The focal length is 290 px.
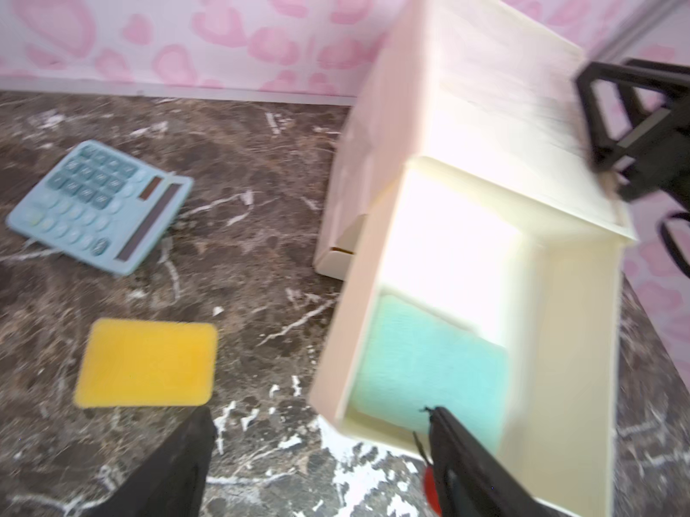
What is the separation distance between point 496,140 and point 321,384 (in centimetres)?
19.3

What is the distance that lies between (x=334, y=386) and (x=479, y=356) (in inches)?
4.45

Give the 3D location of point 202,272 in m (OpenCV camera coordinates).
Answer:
(-0.164, 0.016, 0.318)

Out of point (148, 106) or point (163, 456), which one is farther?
point (148, 106)

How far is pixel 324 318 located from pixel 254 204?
16.4cm

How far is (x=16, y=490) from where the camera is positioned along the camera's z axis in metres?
0.210

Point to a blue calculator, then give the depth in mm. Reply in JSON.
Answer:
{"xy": [98, 206], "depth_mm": 280}

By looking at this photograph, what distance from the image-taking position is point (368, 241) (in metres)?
0.203

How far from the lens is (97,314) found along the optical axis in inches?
10.54

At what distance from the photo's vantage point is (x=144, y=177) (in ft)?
1.005

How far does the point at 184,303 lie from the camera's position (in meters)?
0.301

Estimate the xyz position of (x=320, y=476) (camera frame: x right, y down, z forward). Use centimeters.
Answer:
(-2.6, 20.9, 29.5)

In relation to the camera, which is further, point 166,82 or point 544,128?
point 166,82

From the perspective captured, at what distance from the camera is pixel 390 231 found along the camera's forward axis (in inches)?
6.84

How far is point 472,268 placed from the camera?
249 mm

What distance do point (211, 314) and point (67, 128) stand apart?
0.272 metres

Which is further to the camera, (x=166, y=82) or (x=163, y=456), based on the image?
(x=166, y=82)

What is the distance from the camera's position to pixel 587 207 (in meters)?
0.225
